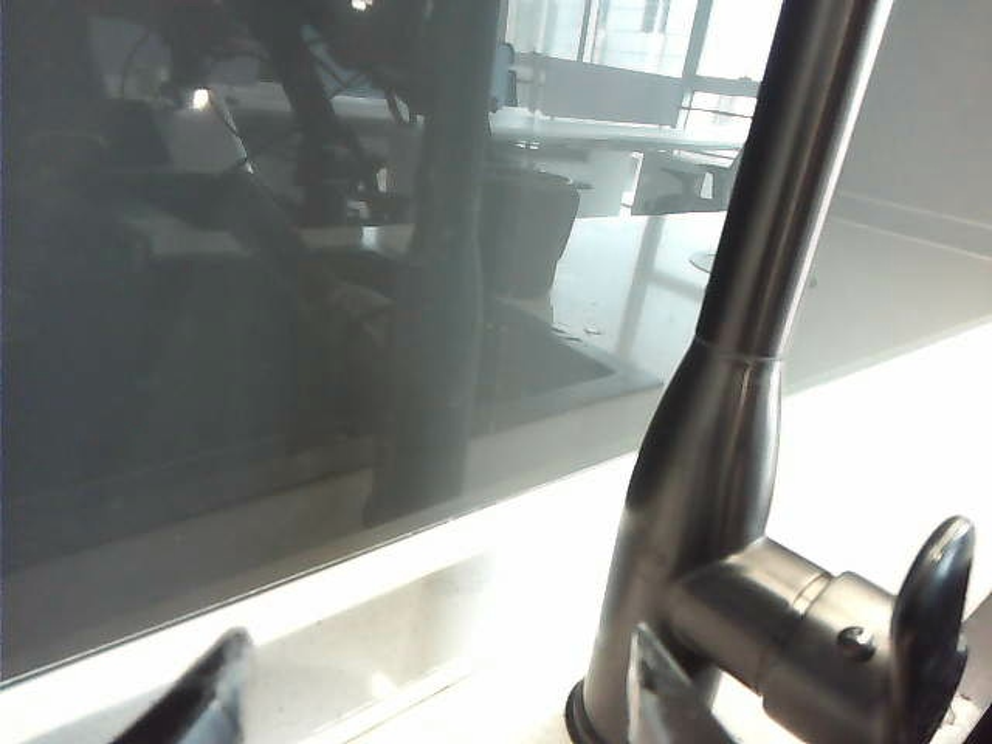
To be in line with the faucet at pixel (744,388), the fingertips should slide 6.9 centimetres right.
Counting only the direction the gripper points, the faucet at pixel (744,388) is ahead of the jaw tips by 9.2 centimetres.
